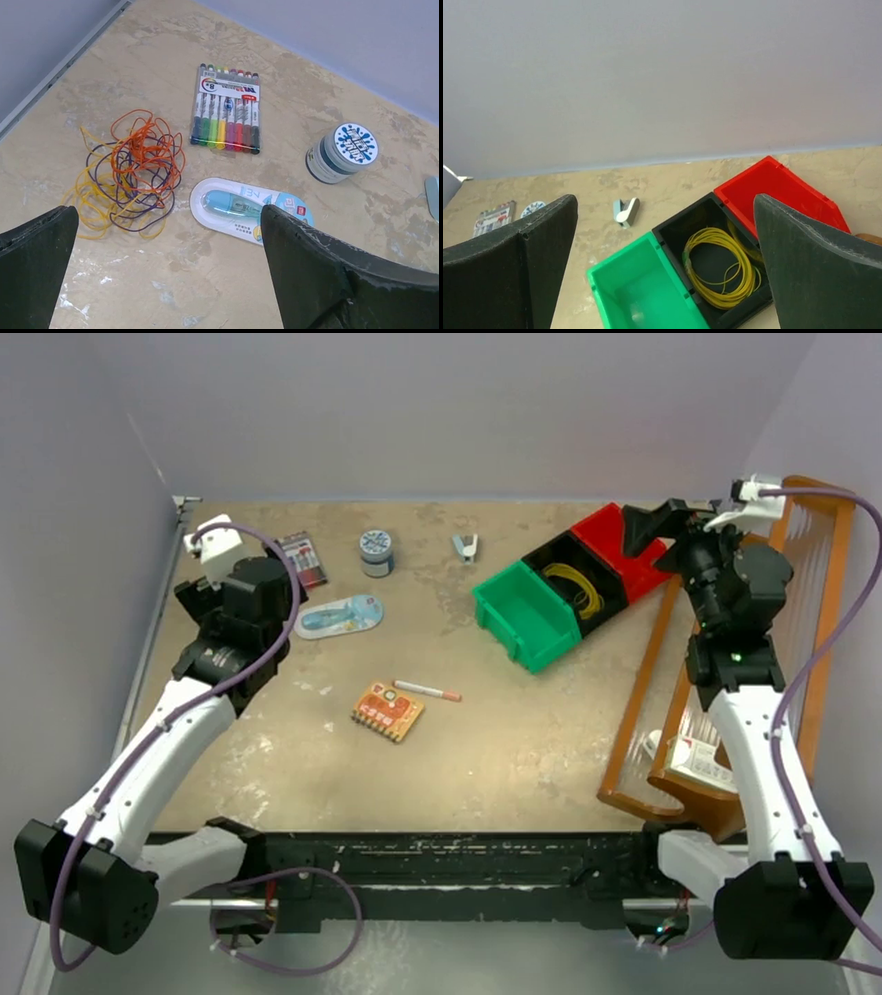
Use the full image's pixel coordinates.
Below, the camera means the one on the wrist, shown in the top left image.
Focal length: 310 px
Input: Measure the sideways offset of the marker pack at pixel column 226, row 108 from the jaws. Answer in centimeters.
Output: 7 cm right.
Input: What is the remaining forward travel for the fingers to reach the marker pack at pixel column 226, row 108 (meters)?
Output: 0.28 m.
